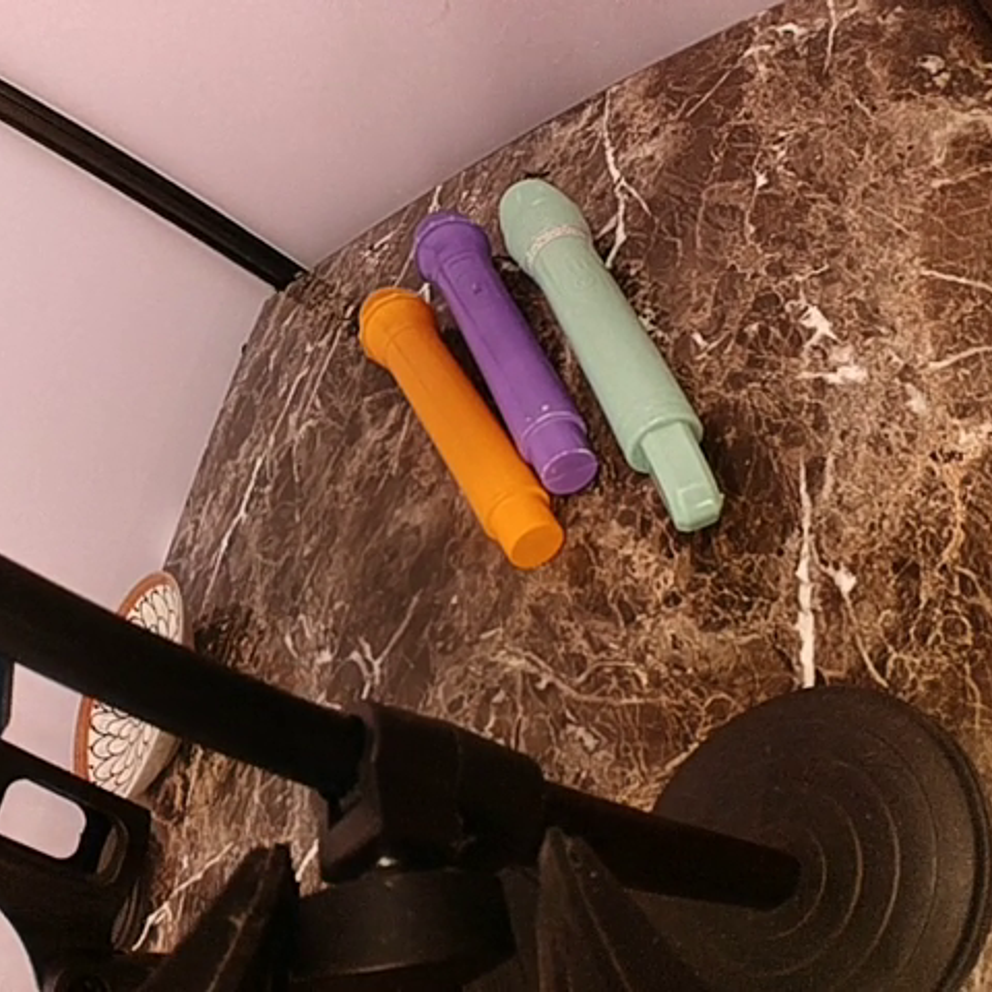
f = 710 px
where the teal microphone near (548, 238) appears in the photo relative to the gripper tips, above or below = Above
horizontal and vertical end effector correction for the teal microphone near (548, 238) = Right 6.8 cm; up 7.1 cm
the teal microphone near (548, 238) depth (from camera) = 32.6 cm
